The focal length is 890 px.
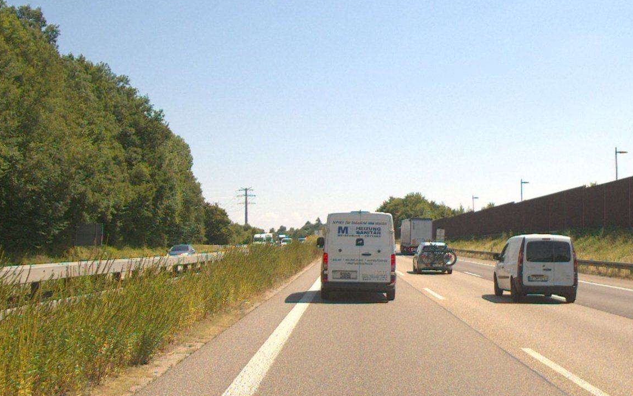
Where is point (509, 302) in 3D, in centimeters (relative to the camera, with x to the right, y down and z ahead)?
(512, 263, 2337)

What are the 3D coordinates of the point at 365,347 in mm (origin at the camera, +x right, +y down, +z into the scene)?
(714, 2086, 13009)

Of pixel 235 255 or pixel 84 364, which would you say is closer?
pixel 84 364

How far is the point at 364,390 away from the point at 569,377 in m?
2.67

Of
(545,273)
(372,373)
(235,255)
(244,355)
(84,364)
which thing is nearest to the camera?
(84,364)

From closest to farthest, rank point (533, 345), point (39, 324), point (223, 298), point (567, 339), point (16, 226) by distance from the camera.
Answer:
point (39, 324) → point (533, 345) → point (567, 339) → point (223, 298) → point (16, 226)

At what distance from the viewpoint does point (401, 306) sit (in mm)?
21730

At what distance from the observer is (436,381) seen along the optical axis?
9.77m

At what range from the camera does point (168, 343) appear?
13.0m

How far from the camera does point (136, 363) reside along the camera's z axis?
11237mm

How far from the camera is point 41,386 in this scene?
8.40 metres

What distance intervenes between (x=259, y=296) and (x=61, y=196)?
49939 mm

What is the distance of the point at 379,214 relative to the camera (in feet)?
73.0

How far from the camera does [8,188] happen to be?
63502 millimetres

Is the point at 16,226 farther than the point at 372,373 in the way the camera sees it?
Yes

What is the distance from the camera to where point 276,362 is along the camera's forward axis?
11.4m

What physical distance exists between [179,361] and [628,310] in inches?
516

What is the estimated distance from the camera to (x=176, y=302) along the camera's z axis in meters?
13.4

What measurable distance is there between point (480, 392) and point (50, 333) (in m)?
4.36

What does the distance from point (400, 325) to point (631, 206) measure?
51.7m

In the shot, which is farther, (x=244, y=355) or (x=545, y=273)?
(x=545, y=273)

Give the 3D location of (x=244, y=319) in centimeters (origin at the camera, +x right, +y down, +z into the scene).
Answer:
(-138, 225, 1733)

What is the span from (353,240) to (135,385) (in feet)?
41.8
